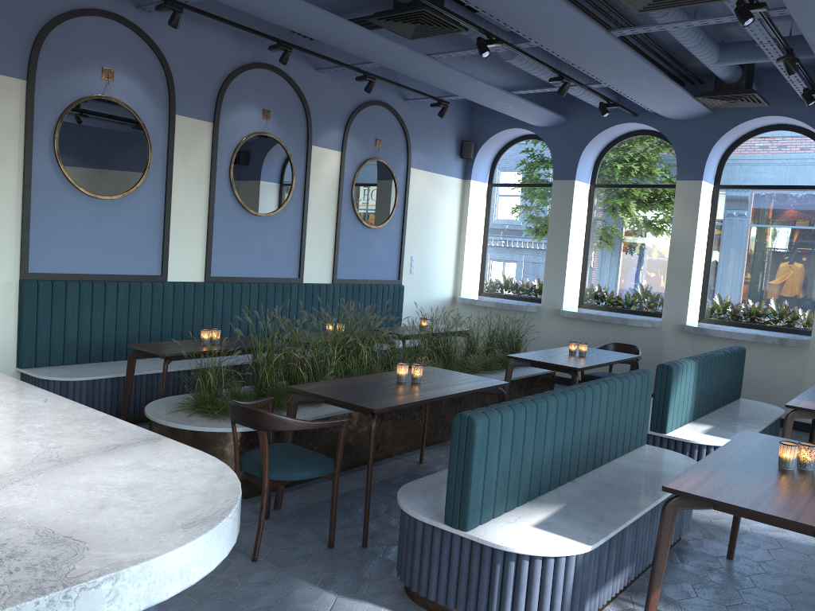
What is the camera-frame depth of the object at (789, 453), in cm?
325.9
